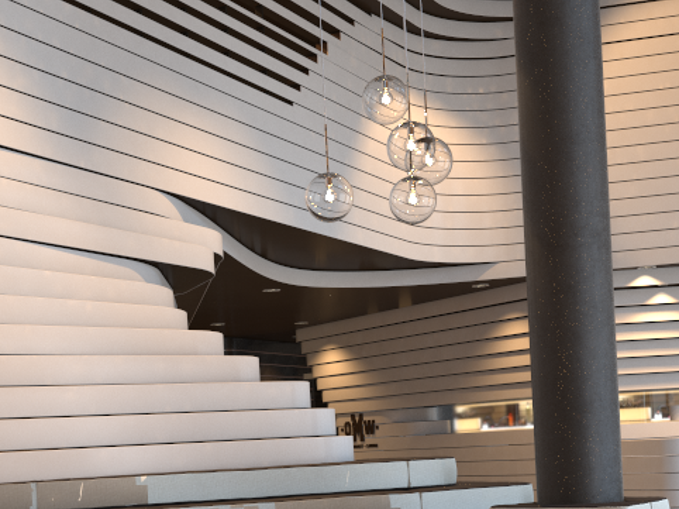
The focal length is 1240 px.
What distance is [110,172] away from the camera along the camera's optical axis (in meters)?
8.39

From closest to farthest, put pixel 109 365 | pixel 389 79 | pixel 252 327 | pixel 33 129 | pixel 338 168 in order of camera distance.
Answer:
pixel 389 79 < pixel 109 365 < pixel 33 129 < pixel 338 168 < pixel 252 327

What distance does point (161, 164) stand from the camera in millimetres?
8960

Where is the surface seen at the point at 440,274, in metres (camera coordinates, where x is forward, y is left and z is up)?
(13.66, -1.09, -0.23)

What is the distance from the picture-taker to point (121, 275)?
829 cm

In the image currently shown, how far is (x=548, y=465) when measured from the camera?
5412 mm

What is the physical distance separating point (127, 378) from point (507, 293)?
7635mm

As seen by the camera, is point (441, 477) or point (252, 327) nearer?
point (441, 477)

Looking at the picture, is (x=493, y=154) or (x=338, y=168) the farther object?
(x=493, y=154)

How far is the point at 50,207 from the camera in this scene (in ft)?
25.5

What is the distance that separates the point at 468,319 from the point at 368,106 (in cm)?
1061

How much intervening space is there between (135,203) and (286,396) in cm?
186

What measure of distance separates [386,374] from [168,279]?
7.19 meters

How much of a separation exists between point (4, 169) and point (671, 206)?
7917mm

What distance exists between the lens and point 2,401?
22.1ft

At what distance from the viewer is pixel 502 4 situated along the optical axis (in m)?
13.7

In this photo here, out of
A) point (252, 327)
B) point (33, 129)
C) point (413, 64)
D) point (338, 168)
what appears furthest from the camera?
point (252, 327)

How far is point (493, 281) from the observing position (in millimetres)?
13770

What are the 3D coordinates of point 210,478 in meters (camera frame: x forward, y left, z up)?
(6.86, 0.72, -1.25)

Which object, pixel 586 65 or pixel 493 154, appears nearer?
pixel 586 65

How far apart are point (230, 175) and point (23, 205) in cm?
254

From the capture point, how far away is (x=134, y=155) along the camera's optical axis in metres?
8.67

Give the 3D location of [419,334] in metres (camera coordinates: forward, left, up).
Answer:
(15.90, -1.01, -1.02)
